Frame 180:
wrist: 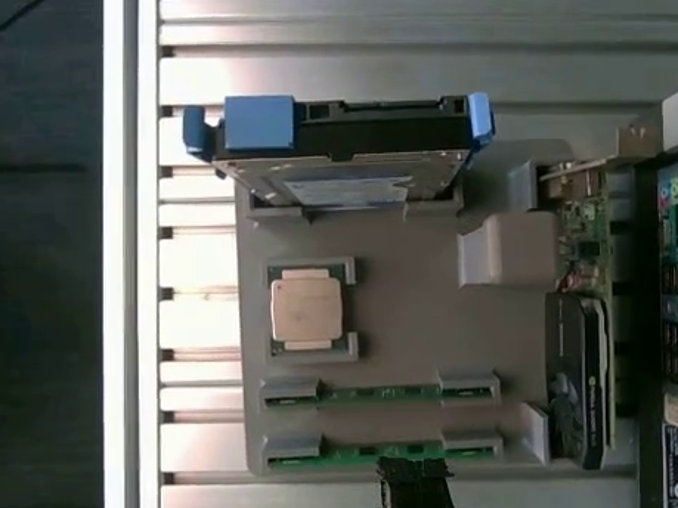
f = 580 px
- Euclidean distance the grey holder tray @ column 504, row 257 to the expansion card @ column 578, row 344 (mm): 97
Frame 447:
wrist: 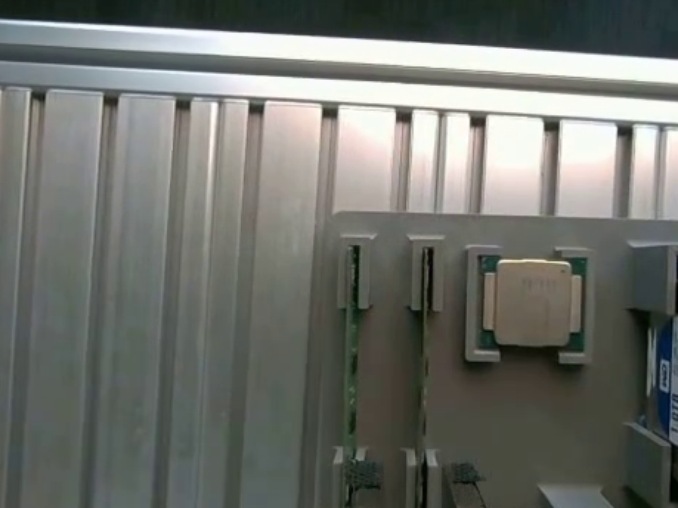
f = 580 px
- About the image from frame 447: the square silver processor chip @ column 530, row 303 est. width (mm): 38
